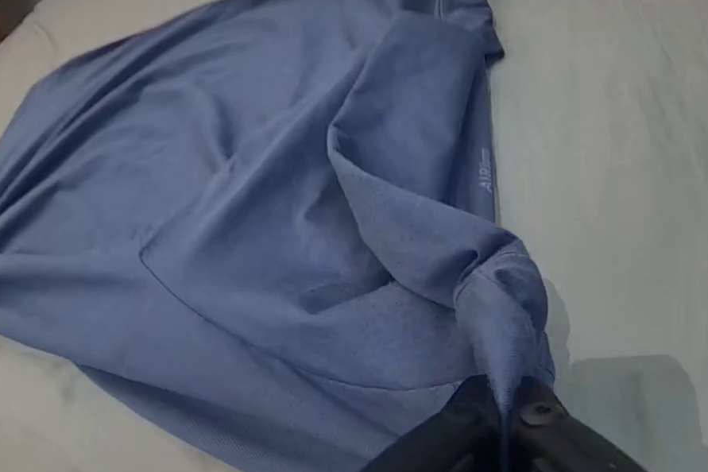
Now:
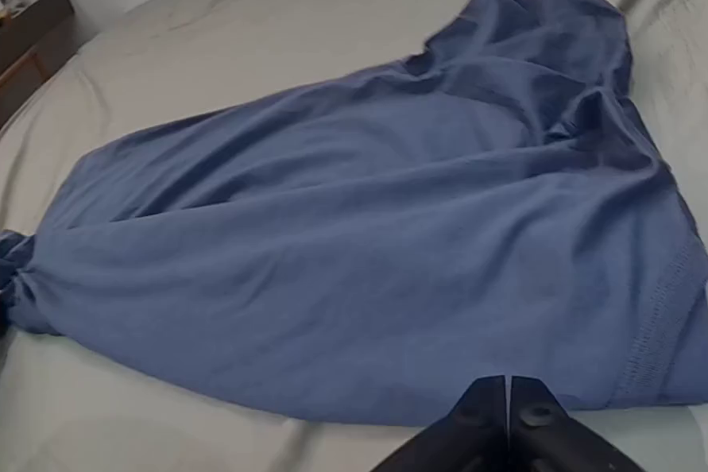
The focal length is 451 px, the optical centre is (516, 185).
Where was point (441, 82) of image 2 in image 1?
out of view
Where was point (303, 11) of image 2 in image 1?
out of view
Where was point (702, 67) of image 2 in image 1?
out of view
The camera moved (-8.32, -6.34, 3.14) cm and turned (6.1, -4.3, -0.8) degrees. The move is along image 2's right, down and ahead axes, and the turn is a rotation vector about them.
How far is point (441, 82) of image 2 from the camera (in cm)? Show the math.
In image 1: out of view, so can't triangulate
Depth ≈ 36.7 cm
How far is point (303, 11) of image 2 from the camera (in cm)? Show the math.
In image 1: out of view, so can't triangulate
Depth ≈ 60.5 cm
